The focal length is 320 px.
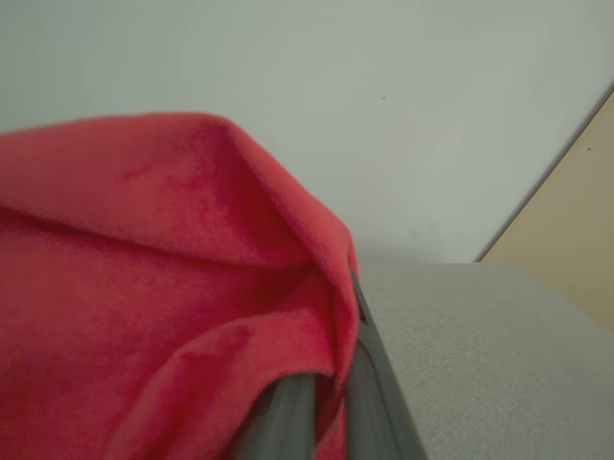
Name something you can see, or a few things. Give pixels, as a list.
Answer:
- seat (535, 358)

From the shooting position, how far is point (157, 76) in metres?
0.384

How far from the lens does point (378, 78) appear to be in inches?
19.70

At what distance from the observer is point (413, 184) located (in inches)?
26.68

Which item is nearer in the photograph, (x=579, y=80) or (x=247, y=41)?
(x=247, y=41)

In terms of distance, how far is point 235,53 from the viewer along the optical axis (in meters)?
0.403

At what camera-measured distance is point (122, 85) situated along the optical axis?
1.229 ft

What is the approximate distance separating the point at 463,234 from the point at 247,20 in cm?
70.5

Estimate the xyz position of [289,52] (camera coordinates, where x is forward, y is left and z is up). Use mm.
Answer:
(427, 22, 231)

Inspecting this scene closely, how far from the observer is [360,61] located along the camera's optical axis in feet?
1.551

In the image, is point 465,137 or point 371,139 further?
point 465,137

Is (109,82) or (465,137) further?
(465,137)

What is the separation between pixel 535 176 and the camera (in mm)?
737

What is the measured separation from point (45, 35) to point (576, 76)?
0.895 m

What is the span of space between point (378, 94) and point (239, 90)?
0.225 meters

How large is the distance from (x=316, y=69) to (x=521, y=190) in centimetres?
63.3

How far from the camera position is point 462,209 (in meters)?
0.775

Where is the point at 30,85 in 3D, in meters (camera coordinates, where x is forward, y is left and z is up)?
(0.339, 0.281, 0.147)
